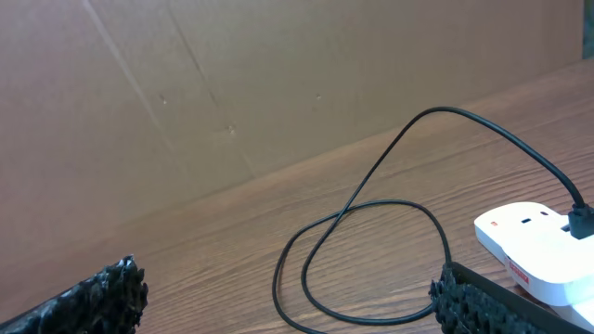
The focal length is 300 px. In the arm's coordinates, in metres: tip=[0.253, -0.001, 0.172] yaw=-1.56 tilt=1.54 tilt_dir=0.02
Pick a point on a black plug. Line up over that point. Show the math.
Black plug: at (580, 214)
Spot straight below the gripper: below the picture
Offset right in the picture: about 0.159 m
Offset up in the picture: about 0.094 m
Picture right, in the arm's axes = (cos(yaw), sin(yaw)) = (cos(-1.56), sin(-1.56)) = (0.011, -1.000)
Picture up, in the arm's axes = (-sin(yaw), cos(yaw)) = (1.000, 0.011)
Move = offset right * picture right + offset up * picture up = 0.159 * (0.011, -1.000) + 0.094 * (1.000, 0.011) = (0.096, -0.158) m
Goal = tip + move = (0.253, -0.001) + (0.096, -0.158) = (0.349, -0.159) m
Distance to move = sqrt(0.096^2 + (-0.158)^2) = 0.185 m
Lined up before the move (within 0.02 m)? 0.185 >= 0.02, so no
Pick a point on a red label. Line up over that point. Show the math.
Red label: at (514, 268)
Spot straight below the gripper: below the picture
Offset right in the picture: about 0.120 m
Offset up in the picture: about 0.103 m
Picture right, in the arm's axes = (cos(yaw), sin(yaw)) = (cos(-1.56), sin(-1.56)) = (0.011, -1.000)
Picture up, in the arm's axes = (-sin(yaw), cos(yaw)) = (1.000, 0.011)
Move = offset right * picture right + offset up * picture up = 0.120 * (0.011, -1.000) + 0.103 * (1.000, 0.011) = (0.104, -0.119) m
Goal = tip + move = (0.253, -0.001) + (0.104, -0.119) = (0.357, -0.120) m
Distance to move = sqrt(0.104^2 + (-0.119)^2) = 0.158 m
Lined up before the move (within 0.02 m)? 0.158 >= 0.02, so no
